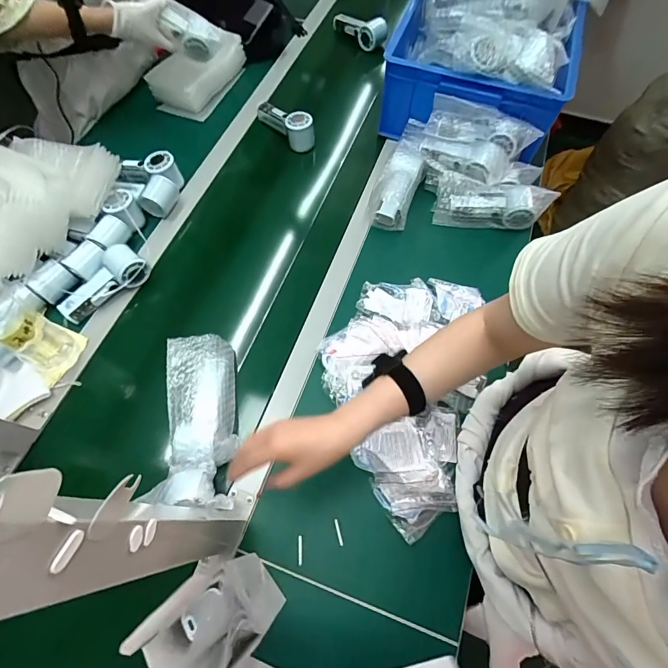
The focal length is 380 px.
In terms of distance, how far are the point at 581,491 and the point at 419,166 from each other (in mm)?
651

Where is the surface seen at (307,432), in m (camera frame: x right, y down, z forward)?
(-0.027, 0.101, 0.393)

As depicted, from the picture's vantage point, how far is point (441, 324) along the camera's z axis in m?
0.638

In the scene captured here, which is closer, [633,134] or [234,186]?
[234,186]

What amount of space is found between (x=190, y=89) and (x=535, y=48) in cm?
68.4

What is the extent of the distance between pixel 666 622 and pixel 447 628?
36.3 centimetres

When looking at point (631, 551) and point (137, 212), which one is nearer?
point (631, 551)

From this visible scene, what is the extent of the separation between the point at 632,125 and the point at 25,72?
1.726 metres

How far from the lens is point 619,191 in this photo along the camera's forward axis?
52.40 inches

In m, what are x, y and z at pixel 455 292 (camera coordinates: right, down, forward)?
(0.211, -0.073, 0.665)

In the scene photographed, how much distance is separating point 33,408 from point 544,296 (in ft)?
2.261

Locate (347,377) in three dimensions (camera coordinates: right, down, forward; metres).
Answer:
(0.020, 0.065, 0.579)

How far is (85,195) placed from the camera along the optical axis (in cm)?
65.8

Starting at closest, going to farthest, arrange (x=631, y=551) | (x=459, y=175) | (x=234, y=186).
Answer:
1. (x=631, y=551)
2. (x=459, y=175)
3. (x=234, y=186)

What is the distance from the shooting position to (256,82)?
1.023 m

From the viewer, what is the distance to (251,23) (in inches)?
36.58

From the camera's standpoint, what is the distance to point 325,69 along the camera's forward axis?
3.911 feet

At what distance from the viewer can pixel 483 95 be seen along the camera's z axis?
26.86 inches

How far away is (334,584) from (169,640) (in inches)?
9.00

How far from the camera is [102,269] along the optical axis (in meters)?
0.646

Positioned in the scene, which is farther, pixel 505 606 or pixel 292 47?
pixel 292 47

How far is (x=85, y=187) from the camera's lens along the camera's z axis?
659mm

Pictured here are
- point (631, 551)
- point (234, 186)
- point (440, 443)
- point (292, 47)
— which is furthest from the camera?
point (234, 186)
